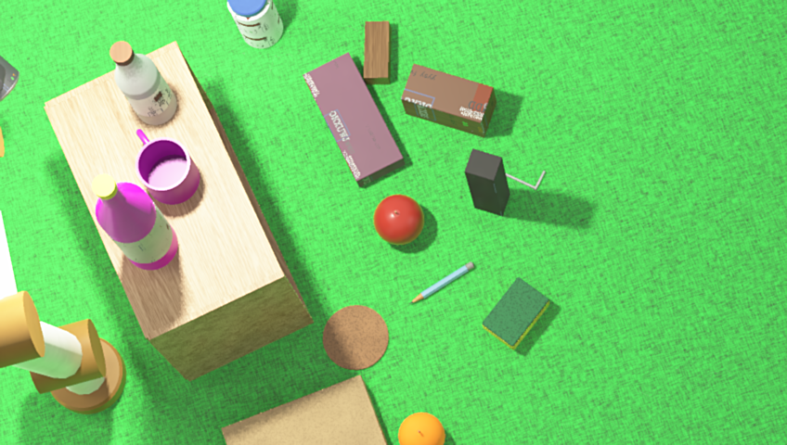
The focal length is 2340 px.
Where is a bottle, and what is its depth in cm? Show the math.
Location: (134, 222)
Edge pixels: (110, 238), (153, 202)
Span in the image = √((153 - 110)² + (238 - 202)²) = 56 px
Physical span ≈ 7.5 cm
Distance from the camera = focal length × physical span / span in the image = 2340 × 7.5 / 56 = 313.4 cm
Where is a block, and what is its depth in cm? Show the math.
Location: (377, 53)
Edge pixels: (376, 85), (378, 22)
Span in the image = √((378 - 376)² + (85 - 22)²) = 63 px
Physical span ≈ 9.9 cm
Distance from the camera = focal length × physical span / span in the image = 2340 × 9.9 / 63 = 367.7 cm
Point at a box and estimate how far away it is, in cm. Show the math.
Location: (448, 100)
Edge pixels: (405, 87), (492, 113)
Span in the image = √((492 - 405)² + (113 - 87)²) = 91 px
Physical span ≈ 13.9 cm
Distance from the camera = focal length × physical span / span in the image = 2340 × 13.9 / 91 = 357.4 cm
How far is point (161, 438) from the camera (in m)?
3.53
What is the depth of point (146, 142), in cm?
327.5
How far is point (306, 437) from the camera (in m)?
3.46
